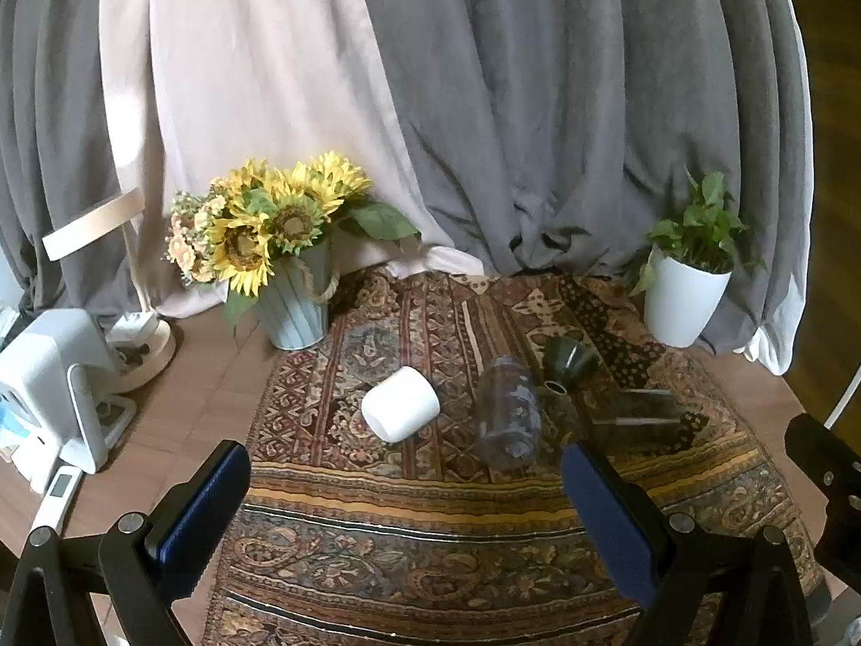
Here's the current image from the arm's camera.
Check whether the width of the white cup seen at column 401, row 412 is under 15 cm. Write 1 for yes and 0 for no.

1

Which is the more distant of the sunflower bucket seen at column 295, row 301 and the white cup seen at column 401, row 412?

sunflower bucket

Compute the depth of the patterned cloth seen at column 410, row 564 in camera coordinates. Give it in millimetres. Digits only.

296

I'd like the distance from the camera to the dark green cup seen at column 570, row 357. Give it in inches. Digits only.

17.0

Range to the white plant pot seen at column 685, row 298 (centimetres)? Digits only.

44.5

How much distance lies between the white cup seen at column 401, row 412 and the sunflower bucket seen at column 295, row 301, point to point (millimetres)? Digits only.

224

